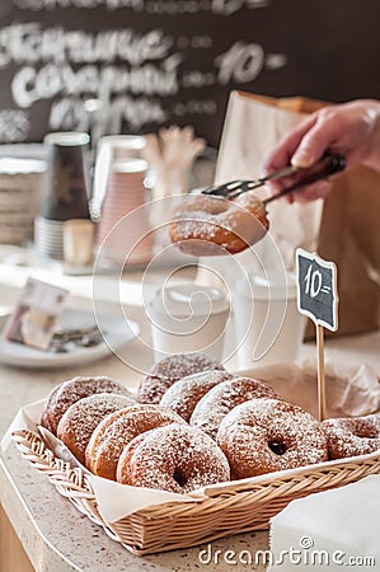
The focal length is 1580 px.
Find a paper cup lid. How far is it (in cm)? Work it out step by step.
Pixel: (190, 300)
Endpoints: (151, 301), (228, 300)
Span in pixels = √((228 - 151)² + (301 - 300)²) = 77 px
True span ≈ 8.2 cm
Depth = focal length · true span / span in pixels = 1580 · 8.2 / 77 = 168.3 cm
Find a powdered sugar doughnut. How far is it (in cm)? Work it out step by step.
Pixel: (173, 460)
Endpoints: (118, 462), (226, 460)
Span in pixels = √((226 - 118)² + (462 - 460)²) = 108 px
True span ≈ 10.0 cm
Depth = focal length · true span / span in pixels = 1580 · 10.0 / 108 = 146.3 cm
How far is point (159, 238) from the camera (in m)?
1.72
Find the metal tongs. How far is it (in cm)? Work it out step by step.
Pixel: (286, 172)
Endpoints: (203, 193), (345, 164)
Span in pixels = √((345 - 203)² + (193 - 164)²) = 145 px
True span ≈ 17.9 cm
Depth = focal length · true span / span in pixels = 1580 · 17.9 / 145 = 195.0 cm
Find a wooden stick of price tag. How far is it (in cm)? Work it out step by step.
Pixel: (318, 306)
Endpoints: (314, 254), (324, 417)
Span in pixels = √((324 - 314)² + (417 - 254)²) = 163 px
True span ≈ 16.5 cm
Depth = focal length · true span / span in pixels = 1580 · 16.5 / 163 = 159.9 cm
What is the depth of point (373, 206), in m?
2.05
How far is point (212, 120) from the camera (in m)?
2.77
